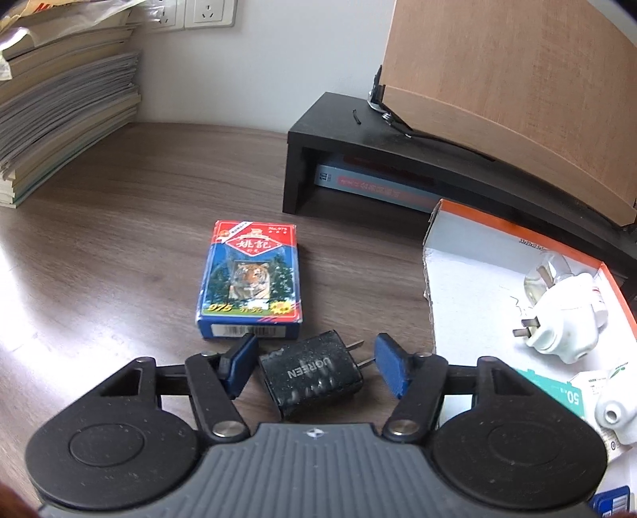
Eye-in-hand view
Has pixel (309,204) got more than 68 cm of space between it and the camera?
No.

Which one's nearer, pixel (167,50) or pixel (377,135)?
From the camera's viewpoint, the closer of pixel (167,50) and pixel (377,135) is pixel (377,135).

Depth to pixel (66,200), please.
Pixel (66,200) is at a depth of 23.6 cm.

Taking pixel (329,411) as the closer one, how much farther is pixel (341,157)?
Measured from the camera, pixel (341,157) sits behind pixel (329,411) by 14.2 cm.

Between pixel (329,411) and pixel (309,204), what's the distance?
distance from pixel (329,411) to pixel (309,204) is roughly 18.9 cm

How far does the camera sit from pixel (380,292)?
The estimated depth of pixel (380,292) from the camera is 20.8 cm.

